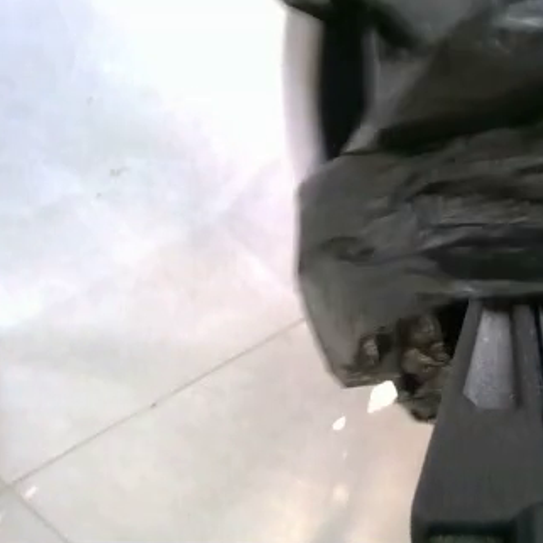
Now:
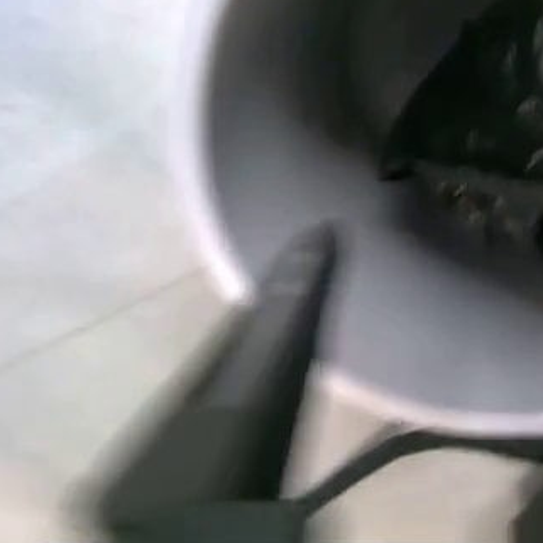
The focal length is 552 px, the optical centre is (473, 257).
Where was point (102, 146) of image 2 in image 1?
[197, 205]
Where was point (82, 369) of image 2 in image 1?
[150, 452]
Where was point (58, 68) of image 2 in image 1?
[165, 131]
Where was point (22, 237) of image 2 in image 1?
[109, 305]
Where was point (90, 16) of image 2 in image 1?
[200, 80]
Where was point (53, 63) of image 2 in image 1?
[161, 126]
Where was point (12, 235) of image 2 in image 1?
[100, 304]
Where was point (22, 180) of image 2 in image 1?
[117, 244]
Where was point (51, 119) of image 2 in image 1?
[152, 181]
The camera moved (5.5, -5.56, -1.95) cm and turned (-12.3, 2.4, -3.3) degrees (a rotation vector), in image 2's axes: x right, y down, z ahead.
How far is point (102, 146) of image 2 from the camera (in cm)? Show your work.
In image 1: (197, 205)
Lens distortion: small
Without the rotation = (197, 205) rotated by (12.3, -2.4, 3.3) degrees = (160, 60)
Shift in y = 60 − 146 = -86 px
Pixels from centre = 60 − 257 = -197 px
Depth = (focal length × move down − pixels from centre × move ahead) / shift = (552 × (-5.56) − (-197) × (-1.95)) / (-86) = (-3069.12 − 384.15) / (-86) = -3453.27 / (-86) = 40.2 cm
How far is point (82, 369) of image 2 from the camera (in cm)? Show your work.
In image 1: (150, 452)
Lens distortion: small
Without the rotation = (150, 452) rotated by (12.3, -2.4, 3.3) degrees = (127, 311)
Shift in y = 311 − 369 = -58 px
Pixels from centre = 311 − 257 = 54 px
Depth = (focal length × move down − pixels from centre × move ahead) / shift = (552 × (-5.56) − 54 × (-1.95)) / (-58) = (-3069.12 − (-105.3)) / (-58) = -2963.82 / (-58) = 51.1 cm
